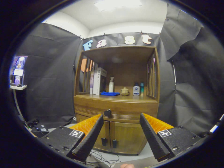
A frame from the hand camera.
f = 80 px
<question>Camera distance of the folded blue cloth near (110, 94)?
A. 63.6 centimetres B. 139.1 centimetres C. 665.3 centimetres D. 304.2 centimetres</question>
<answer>A. 63.6 centimetres</answer>
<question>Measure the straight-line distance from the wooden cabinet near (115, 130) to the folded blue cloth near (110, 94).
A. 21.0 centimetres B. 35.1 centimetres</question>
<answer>B. 35.1 centimetres</answer>
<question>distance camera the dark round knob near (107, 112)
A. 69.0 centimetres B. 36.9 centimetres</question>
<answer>B. 36.9 centimetres</answer>
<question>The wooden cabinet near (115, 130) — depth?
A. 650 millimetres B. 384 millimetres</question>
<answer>B. 384 millimetres</answer>
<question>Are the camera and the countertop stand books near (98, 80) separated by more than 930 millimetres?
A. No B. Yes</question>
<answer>A. No</answer>
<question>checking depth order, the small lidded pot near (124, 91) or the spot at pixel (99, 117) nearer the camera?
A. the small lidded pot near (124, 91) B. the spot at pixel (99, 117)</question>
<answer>B. the spot at pixel (99, 117)</answer>
